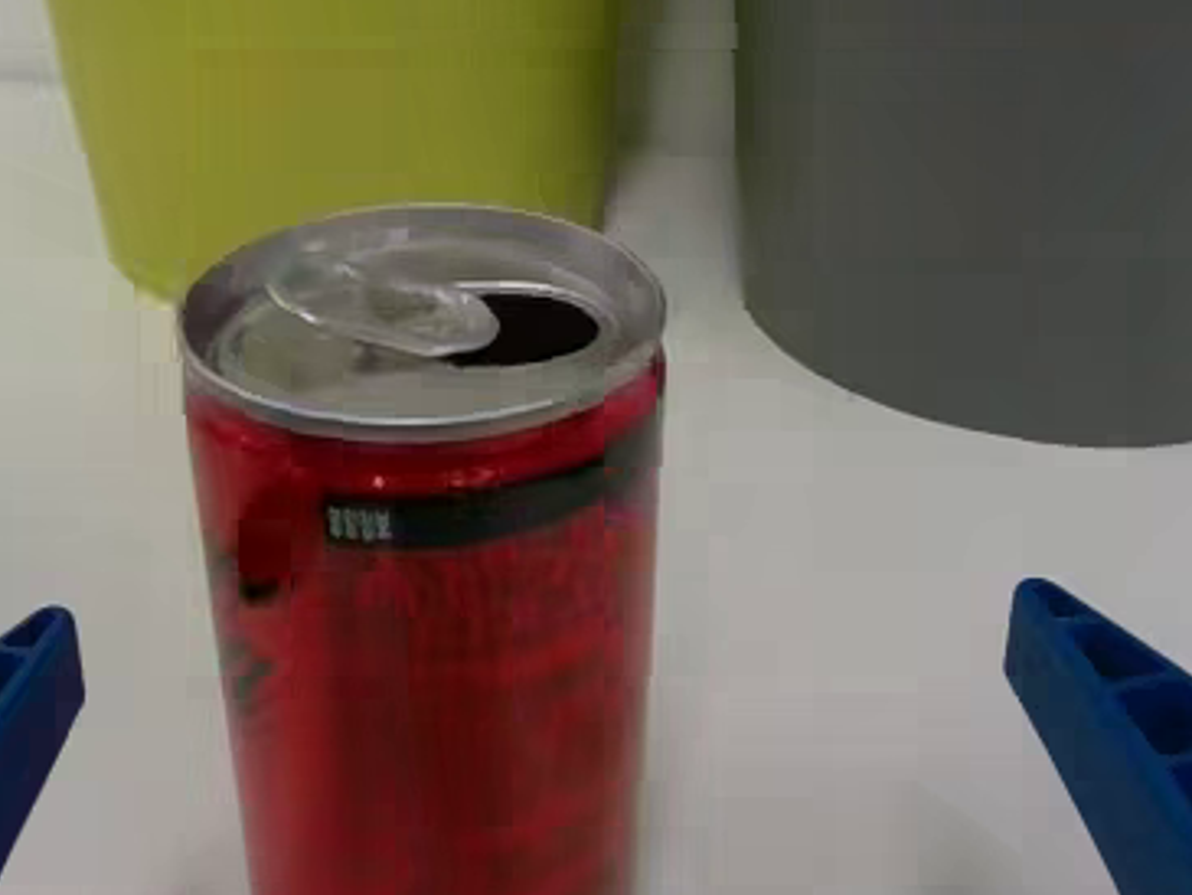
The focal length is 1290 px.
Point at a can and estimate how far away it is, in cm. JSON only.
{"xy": [432, 654], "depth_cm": 12.7}
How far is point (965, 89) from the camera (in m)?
0.27
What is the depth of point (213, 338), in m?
0.13
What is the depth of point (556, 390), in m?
0.12
